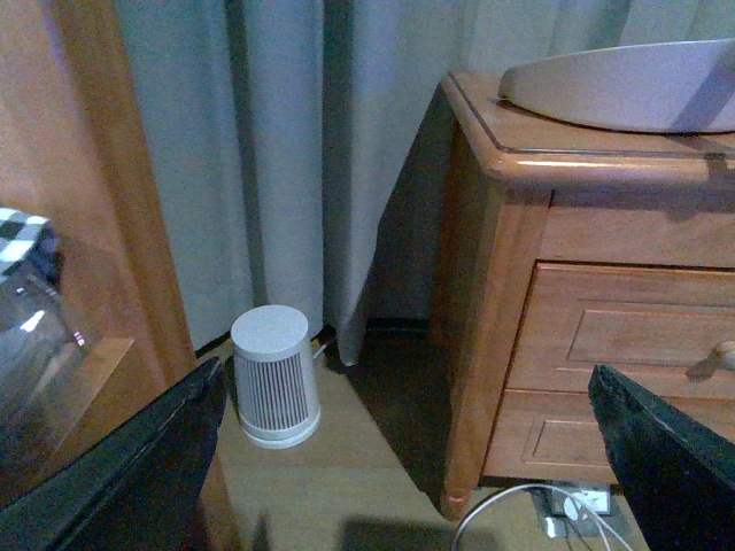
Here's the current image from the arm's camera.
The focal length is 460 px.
| the spot at pixel (441,474) depth | 0.691 m. |
| real distance the socket strip located at (570,505) to the small white ribbed appliance located at (277,375) | 0.441 m. |
| depth at the small white ribbed appliance located at (277,375) | 0.694 m. |
